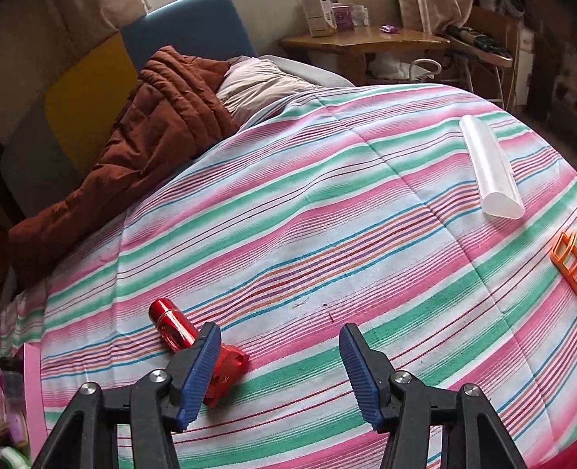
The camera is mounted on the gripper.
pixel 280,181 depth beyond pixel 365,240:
7 centimeters
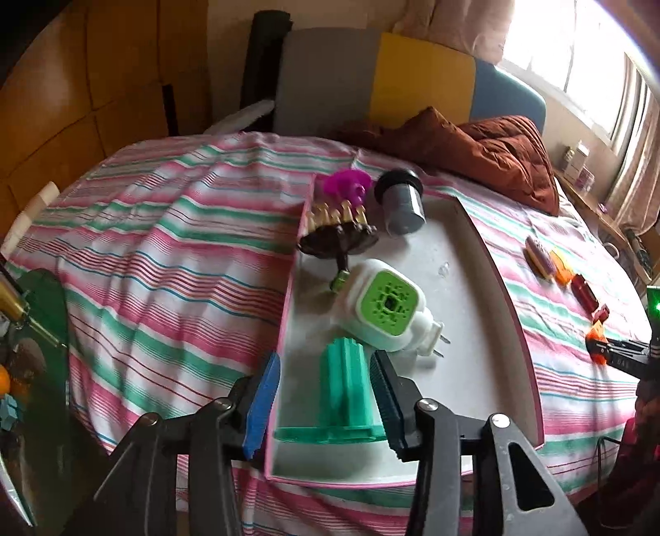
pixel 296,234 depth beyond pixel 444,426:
20 centimeters
